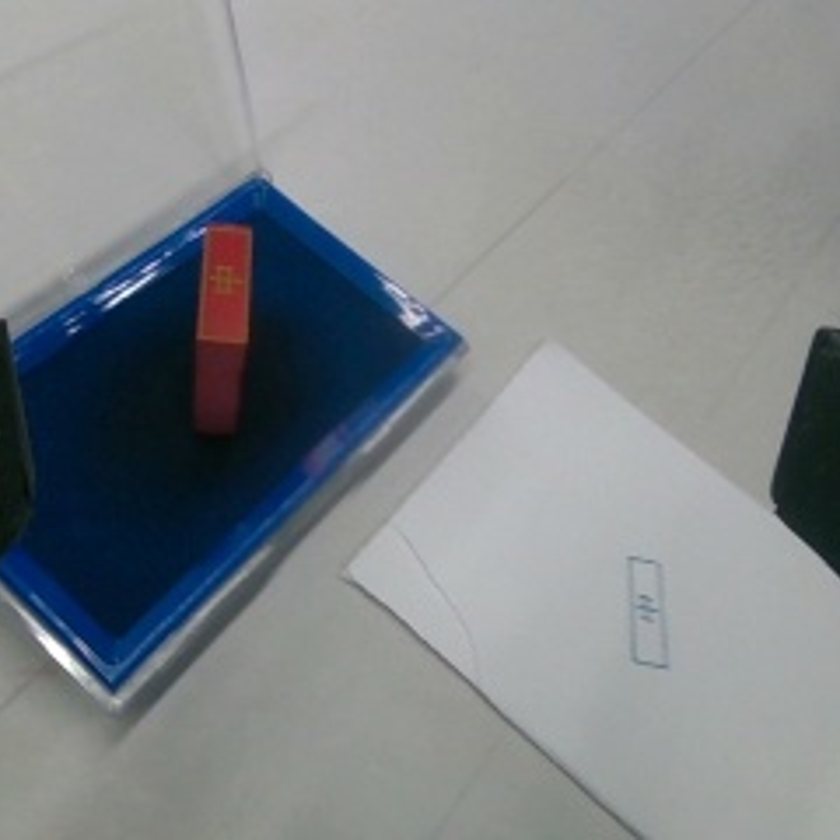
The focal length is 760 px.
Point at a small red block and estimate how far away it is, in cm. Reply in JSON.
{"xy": [222, 327], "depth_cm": 16.0}
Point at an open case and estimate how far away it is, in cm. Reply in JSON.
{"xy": [134, 526], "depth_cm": 17.8}
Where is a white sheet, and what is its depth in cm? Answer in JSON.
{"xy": [659, 666], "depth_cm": 20.3}
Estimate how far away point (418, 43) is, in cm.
31.1
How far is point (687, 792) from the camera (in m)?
0.189
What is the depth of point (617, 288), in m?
0.268
